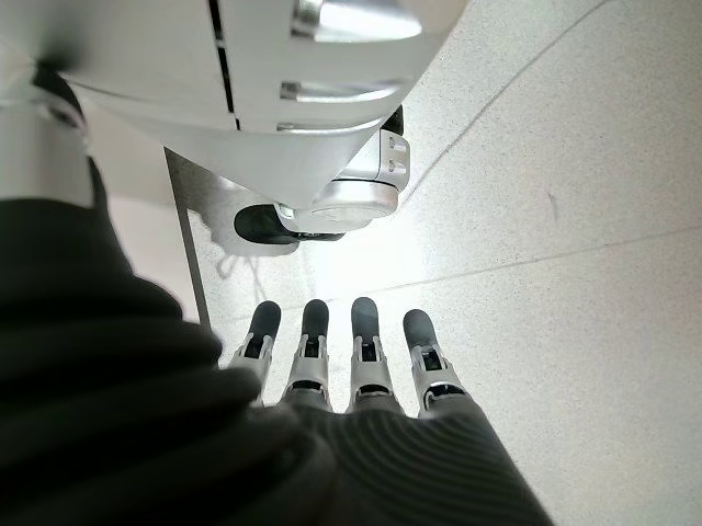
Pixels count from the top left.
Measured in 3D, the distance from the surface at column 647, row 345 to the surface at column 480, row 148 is 17.3 inches.
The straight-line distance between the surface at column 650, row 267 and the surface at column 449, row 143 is 15.8 inches.
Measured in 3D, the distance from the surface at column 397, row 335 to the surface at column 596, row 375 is 13.5 inches.
